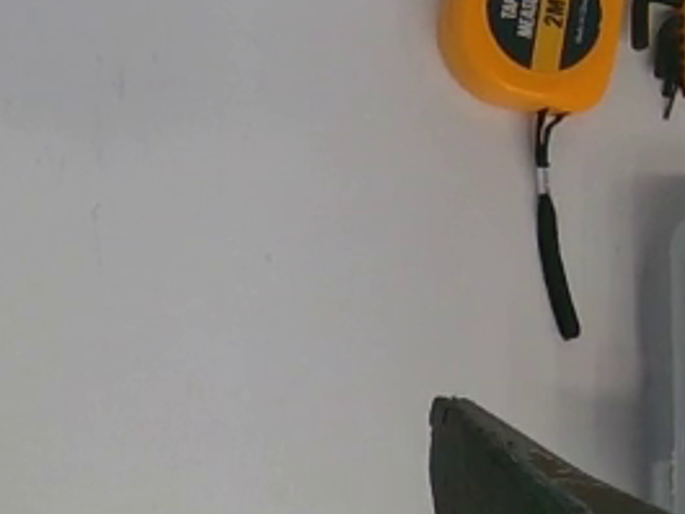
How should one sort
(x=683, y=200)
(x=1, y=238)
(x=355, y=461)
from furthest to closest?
(x=683, y=200)
(x=355, y=461)
(x=1, y=238)

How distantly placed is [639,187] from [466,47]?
0.09 metres

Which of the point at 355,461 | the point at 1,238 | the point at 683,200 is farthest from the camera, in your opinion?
the point at 683,200

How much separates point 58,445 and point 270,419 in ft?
0.23

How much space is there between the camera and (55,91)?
1.070 feet

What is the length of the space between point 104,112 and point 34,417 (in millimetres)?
103

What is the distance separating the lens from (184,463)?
1.075 ft

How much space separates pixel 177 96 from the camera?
337mm

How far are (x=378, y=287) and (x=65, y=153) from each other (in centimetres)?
11.5

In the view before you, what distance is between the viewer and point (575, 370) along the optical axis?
14.43 inches

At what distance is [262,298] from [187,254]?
0.03 m

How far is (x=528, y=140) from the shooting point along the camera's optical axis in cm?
36.9

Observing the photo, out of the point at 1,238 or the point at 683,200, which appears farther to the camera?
the point at 683,200

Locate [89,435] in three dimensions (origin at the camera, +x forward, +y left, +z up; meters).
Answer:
(0.320, 0.083, -0.058)

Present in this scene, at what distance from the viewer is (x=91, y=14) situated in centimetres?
33.1

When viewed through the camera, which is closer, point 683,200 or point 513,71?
point 513,71

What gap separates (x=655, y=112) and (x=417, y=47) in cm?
9.1

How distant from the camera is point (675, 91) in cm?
38.1

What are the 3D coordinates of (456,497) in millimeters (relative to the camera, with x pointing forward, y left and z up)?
(136, -15, -32)

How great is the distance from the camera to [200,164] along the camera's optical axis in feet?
1.10

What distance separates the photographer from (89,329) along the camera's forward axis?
323mm

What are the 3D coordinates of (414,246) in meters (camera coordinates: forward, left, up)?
(0.355, -0.024, 0.003)
